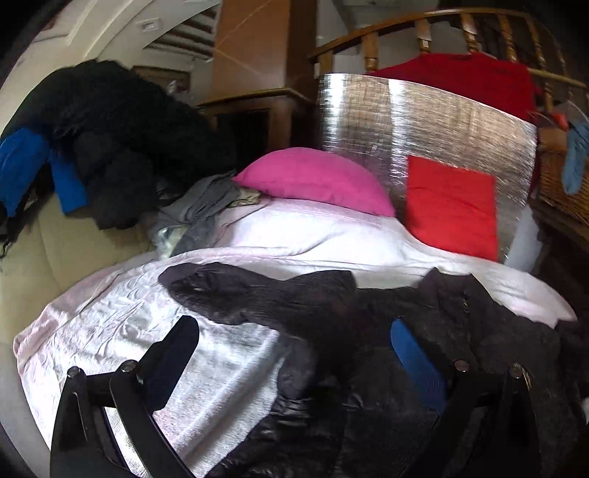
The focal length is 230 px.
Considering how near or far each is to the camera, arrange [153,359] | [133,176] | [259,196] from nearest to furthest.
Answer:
[153,359], [133,176], [259,196]

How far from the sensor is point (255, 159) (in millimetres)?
839

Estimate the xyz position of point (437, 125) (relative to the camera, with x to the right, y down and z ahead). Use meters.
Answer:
(0.589, -0.522, 0.673)

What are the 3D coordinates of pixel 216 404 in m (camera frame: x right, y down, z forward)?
(-0.075, 0.148, 0.176)

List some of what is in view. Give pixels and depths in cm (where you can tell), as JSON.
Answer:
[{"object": "dark quilted jacket", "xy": [460, 331], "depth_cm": 25.5}, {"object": "wicker basket", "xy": [552, 172]}, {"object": "silver foil panel", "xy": [423, 118], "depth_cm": 68.7}, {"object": "red cushion", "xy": [449, 206], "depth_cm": 64.8}, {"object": "white bedsheet", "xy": [110, 324], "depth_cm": 27.0}, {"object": "pink pillow", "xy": [313, 180], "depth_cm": 51.6}]

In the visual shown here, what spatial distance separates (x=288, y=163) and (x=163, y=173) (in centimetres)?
32.2

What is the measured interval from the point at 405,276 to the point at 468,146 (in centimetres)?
73.7

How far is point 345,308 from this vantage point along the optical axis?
237 mm

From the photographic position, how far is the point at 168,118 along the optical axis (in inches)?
17.54

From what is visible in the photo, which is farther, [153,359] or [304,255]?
[304,255]

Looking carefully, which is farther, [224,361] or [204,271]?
[204,271]

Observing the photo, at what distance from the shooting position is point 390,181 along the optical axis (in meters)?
0.865

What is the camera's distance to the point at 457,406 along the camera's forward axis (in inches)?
1.70

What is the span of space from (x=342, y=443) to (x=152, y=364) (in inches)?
7.01

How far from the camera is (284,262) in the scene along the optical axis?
0.478 m

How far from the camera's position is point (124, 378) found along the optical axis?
54mm

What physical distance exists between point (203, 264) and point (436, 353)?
406mm

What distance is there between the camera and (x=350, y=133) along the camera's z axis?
33.47 inches
